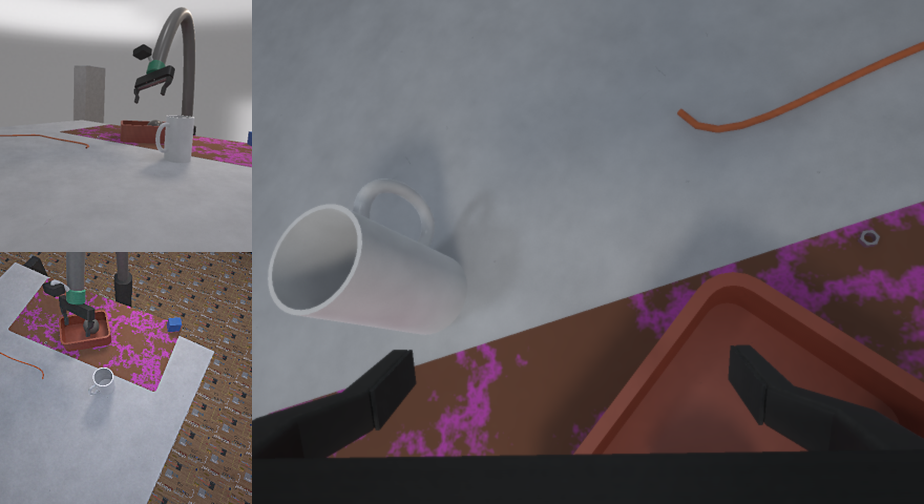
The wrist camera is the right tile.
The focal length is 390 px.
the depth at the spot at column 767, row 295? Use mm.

Around 207 millimeters.

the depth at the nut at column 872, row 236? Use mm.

Around 253 millimeters.

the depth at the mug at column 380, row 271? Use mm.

Around 238 millimeters.

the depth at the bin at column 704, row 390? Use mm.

Around 252 millimeters.

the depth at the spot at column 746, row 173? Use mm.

Around 290 millimeters.

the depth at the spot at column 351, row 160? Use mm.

Around 408 millimeters.

